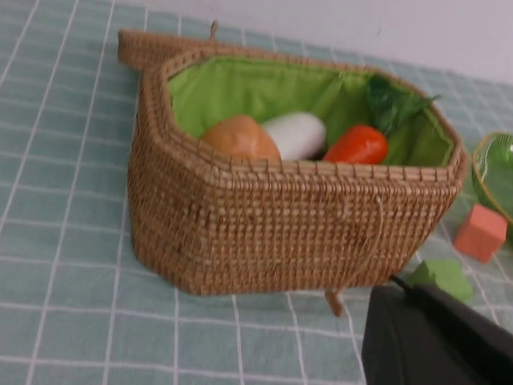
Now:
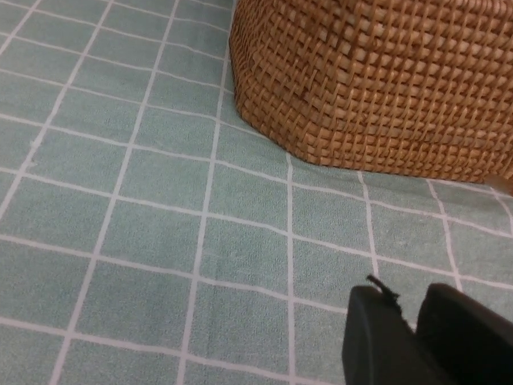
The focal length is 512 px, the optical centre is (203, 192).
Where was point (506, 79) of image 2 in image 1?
[324, 226]
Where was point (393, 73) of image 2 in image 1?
[240, 234]
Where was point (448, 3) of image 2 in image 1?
[268, 189]
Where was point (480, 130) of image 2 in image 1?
[316, 257]
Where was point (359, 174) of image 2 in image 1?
[233, 297]
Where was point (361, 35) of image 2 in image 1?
[210, 215]
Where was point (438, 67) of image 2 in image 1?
[272, 226]
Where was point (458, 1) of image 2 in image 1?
[275, 187]
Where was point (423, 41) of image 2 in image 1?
[256, 213]
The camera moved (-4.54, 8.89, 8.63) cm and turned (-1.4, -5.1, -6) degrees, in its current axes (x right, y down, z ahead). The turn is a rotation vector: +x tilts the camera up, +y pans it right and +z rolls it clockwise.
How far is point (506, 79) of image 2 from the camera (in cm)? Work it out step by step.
Same point in image 1: (324, 226)
Lens distortion: small
Corrected for the turn = (324, 226) rotated by (1.4, 5.1, 6) degrees = (369, 229)
Shift in y = 229 - 79 = 150 px
Pixels from centre = 229 - 192 = 37 px
Depth = (focal length * move down - pixels from centre * move ahead) / shift = (512 * 8.89 - 37 * 8.63) / 150 = (4551.68 - 319.31) / 150 = 4232.37 / 150 = 28.2 cm
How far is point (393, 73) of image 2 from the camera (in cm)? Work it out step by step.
Same point in image 1: (240, 234)
Lens distortion: small
Corrected for the turn = (240, 234) rotated by (1.4, 5.1, 6) degrees = (282, 228)
Shift in y = 228 - 73 = 155 px
Pixels from centre = 228 - 192 = 36 px
Depth = (focal length * move down - pixels from centre * move ahead) / shift = (512 * 8.89 - 36 * 8.63) / 155 = (4551.68 - 310.68) / 155 = 4241 / 155 = 27.4 cm
